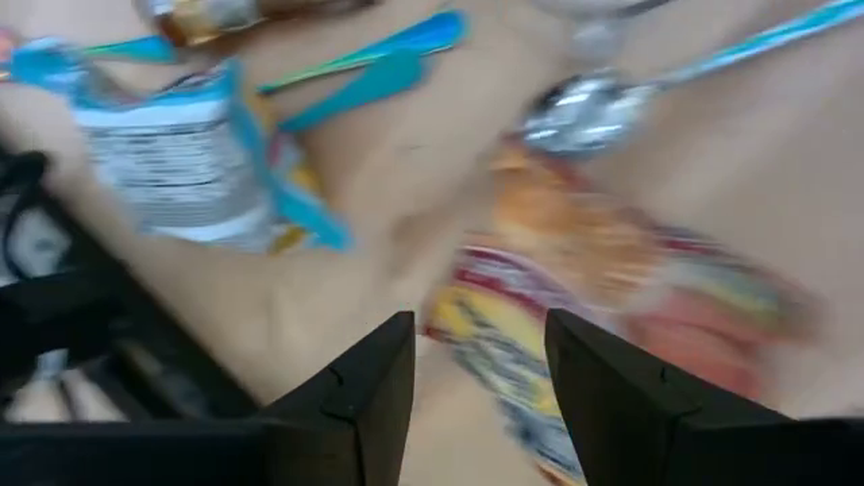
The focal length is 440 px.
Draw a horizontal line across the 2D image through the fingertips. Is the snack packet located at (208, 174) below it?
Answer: no
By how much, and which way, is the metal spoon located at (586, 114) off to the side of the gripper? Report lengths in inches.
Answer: right: 2.3 in
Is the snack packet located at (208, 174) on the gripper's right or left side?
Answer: left
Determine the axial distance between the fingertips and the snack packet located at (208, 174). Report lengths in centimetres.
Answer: around 8.7 cm
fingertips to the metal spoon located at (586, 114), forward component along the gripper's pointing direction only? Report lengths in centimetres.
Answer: around 11.1 cm
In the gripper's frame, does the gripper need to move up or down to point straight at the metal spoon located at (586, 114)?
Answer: up
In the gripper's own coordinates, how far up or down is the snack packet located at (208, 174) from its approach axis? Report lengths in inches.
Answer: up: 0.8 in
